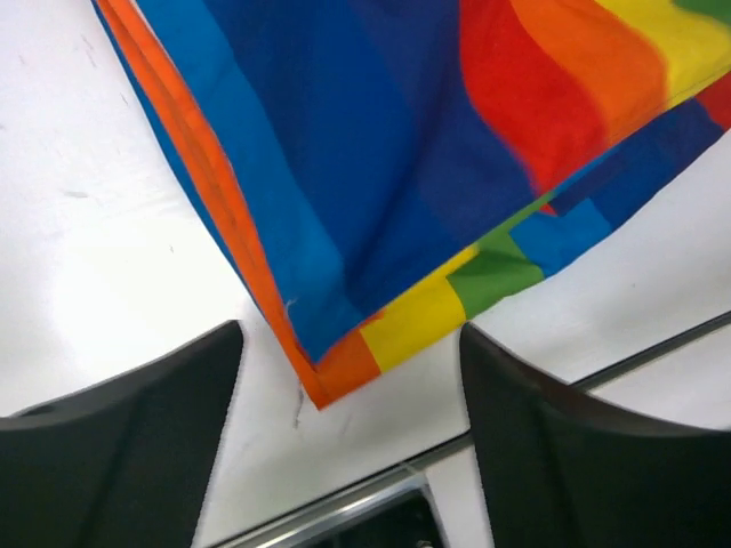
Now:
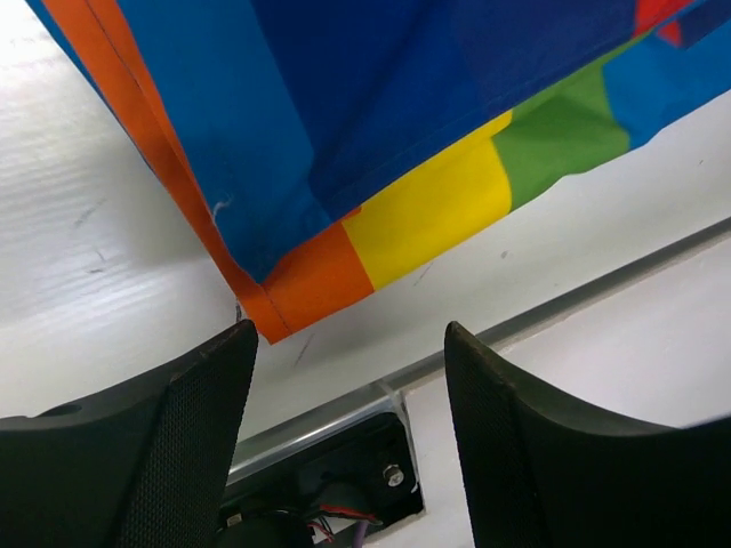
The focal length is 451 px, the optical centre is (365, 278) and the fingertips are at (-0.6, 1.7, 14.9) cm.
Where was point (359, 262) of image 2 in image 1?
[371, 355]
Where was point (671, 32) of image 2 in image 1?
[547, 209]
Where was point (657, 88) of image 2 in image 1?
[548, 240]
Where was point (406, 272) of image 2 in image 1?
[401, 361]
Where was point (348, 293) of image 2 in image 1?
[363, 376]
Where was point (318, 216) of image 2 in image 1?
[353, 317]
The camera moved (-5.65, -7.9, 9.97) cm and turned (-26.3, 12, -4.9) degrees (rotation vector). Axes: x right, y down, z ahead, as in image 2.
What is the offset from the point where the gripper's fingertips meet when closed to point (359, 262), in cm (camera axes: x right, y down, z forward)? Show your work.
In image 1: (371, 355)
Lens distortion: small
Without the rotation = (371, 355) rotated by (26.3, -12, 4.9) degrees = (275, 138)
Disparity in y = 138 - 262 = -124 px
Pixels from centre = 138 - 278 = -140 px
Depth = (focal length × move down - pixels from centre × move ahead) / disparity = (451 × (-7.9) - (-140) × 9.97) / (-124) = (-3562.9 - (-1395.8)) / (-124) = -2167.1 / (-124) = 17.5 cm
Right of the camera = (x - centre x) × depth / focal length = (359 - 365) × 17.5 / 451 = -0.2 cm
Down from the camera = (y - centre y) × depth / focal length = (262 - 278) × 17.5 / 451 = -0.6 cm
Offset = (right, down, depth) - fingertips = (-0.2, -0.6, 17.5) - (-0.6, 1.7, 14.9) = (0.4, -2.3, 2.6) cm
Between the fingers? no
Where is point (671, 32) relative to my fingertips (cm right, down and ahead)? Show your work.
In image 1: (547, 209)
Lens distortion: small
Without the rotation = (547, 209) rotated by (26.3, -12, 4.9) degrees = (481, -9)
Disparity in x = 481 - 671 = -190 px
Pixels from centre = 481 - 365 = 116 px
Depth = (focal length × move right - pixels from centre × move ahead) / disparity = (451 × (-5.65) - 116 × 9.97) / (-190) = (-2548.15 - 1156.52) / (-190) = -3704.67 / (-190) = 19.5 cm
Right of the camera ≈ 13.4 cm
Down from the camera ≈ -10.8 cm
Offset = (right, down, depth) - fingertips = (13.4, -10.8, 19.5) - (-0.6, 1.7, 14.9) = (14.0, -12.5, 4.6) cm
Between the fingers? no
